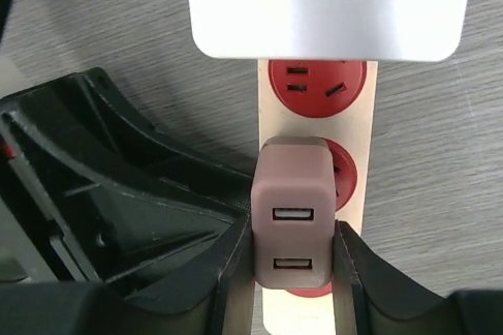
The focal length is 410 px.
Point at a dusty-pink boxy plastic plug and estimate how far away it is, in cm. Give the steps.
Pixel: (293, 206)
Endpoints: (251, 213), (335, 213)
Apparent size = 335 - 251 = 84 px
True size ≈ 2.5 cm
Depth = focal length × true size / apparent size = 410 × 2.5 / 84 = 12.2 cm
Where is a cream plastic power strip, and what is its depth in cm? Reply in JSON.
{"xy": [299, 321], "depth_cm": 20.4}
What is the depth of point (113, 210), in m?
0.161
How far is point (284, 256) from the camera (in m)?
0.126
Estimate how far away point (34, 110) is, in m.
0.138
